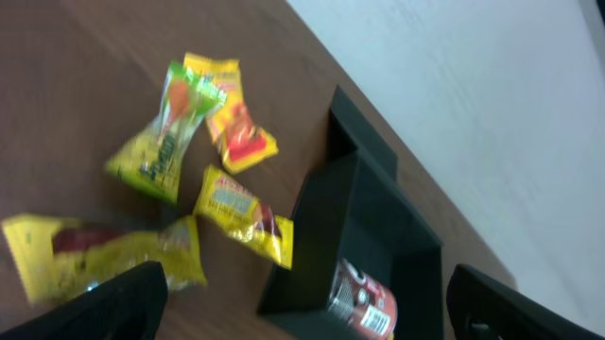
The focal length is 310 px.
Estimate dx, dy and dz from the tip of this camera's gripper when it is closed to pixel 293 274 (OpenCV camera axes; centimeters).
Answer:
(-0.9, 6.1, 18.3)

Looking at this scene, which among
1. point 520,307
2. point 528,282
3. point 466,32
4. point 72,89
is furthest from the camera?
point 528,282

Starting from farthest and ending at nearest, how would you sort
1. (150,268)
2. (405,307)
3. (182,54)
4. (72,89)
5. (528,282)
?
(528,282) → (405,307) → (182,54) → (72,89) → (150,268)

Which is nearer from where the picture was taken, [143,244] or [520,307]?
[520,307]

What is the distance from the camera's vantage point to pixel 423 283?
1.297 ft

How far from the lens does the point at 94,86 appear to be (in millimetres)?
240

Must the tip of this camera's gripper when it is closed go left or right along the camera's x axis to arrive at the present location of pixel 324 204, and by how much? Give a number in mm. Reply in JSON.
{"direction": "right", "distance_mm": 22}

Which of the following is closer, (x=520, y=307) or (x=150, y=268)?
(x=520, y=307)

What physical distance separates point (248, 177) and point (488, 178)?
666mm

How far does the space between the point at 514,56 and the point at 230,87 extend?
1.763ft

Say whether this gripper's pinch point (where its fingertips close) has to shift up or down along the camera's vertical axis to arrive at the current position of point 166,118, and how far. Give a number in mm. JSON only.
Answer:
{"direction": "up", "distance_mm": 75}

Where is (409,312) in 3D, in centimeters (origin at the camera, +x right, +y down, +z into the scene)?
(13.2, 17.9, 38.3)

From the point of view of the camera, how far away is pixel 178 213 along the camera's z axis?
0.830 ft

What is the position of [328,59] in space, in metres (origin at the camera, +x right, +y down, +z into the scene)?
(0.044, -0.203, 0.565)

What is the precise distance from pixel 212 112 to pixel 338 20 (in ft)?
1.274

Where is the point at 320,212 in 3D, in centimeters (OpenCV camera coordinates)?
(1.7, 4.3, 31.5)

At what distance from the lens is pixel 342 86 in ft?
1.862

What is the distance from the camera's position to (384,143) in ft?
2.007

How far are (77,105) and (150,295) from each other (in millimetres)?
204

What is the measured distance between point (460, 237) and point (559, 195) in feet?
0.858

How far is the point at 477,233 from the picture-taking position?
87.8 centimetres

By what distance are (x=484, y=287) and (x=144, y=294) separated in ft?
0.296

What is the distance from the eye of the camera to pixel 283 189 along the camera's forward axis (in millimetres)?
355

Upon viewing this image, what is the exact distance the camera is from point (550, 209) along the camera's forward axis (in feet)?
2.558

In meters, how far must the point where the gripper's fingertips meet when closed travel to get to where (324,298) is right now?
0.151

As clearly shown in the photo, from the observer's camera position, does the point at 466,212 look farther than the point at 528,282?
No

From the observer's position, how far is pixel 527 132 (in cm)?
65.0
